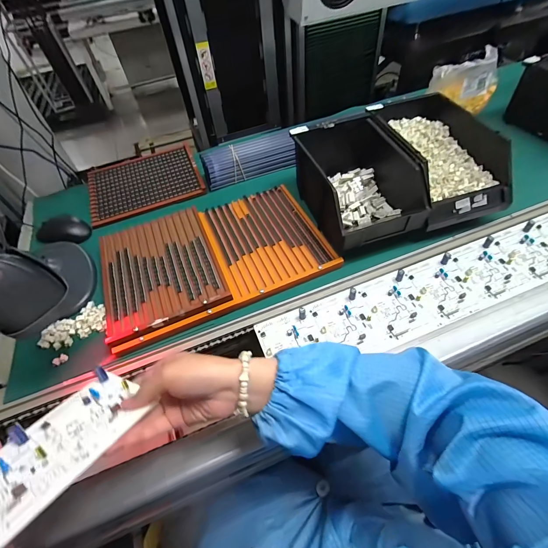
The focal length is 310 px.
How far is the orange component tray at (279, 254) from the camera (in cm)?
54.2
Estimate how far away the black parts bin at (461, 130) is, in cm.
55.5
